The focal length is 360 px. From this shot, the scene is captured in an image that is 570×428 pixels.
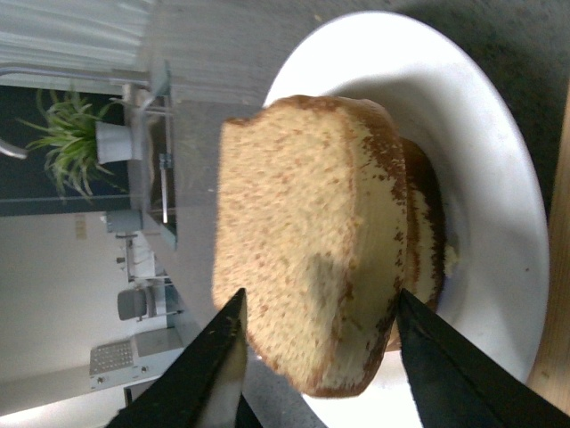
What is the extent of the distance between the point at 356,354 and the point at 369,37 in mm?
116

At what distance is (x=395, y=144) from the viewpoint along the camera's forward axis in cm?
10.2

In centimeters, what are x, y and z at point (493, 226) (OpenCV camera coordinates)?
(6.1, 0.2, 10.3)

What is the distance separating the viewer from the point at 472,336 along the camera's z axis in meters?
0.114

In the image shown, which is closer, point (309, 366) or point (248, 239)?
point (309, 366)

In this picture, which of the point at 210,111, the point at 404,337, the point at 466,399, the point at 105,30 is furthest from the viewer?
the point at 105,30

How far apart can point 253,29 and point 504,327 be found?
30.3 centimetres

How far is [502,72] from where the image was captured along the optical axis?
117mm

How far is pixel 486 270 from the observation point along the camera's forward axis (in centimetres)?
10.8

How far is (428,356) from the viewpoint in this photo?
8.0 cm

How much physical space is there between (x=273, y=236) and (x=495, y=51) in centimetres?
10.0

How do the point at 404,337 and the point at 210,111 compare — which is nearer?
the point at 404,337

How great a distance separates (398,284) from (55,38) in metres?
1.191

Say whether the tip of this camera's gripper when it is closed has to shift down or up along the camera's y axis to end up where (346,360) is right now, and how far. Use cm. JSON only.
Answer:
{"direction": "down", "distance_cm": 1.7}

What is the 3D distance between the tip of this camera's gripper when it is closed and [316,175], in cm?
3.7

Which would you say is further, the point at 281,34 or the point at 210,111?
the point at 210,111

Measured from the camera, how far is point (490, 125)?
9.9 centimetres

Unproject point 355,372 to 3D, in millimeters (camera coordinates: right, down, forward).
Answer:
(20, 44, 100)

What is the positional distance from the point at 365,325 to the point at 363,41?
0.360 feet

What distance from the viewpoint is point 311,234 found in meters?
0.112

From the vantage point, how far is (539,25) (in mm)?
107

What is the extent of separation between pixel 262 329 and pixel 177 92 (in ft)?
1.996

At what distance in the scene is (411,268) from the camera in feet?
0.418

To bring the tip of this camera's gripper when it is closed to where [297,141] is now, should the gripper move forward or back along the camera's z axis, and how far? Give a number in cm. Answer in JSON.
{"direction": "forward", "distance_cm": 1.9}

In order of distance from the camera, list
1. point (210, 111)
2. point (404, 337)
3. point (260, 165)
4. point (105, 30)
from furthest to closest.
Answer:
point (105, 30), point (210, 111), point (260, 165), point (404, 337)

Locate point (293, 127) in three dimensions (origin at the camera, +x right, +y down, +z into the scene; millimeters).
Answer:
(3, -31, 121)

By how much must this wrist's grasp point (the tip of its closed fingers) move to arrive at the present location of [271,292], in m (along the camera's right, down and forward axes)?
(-0.013, 0.006, 0.035)
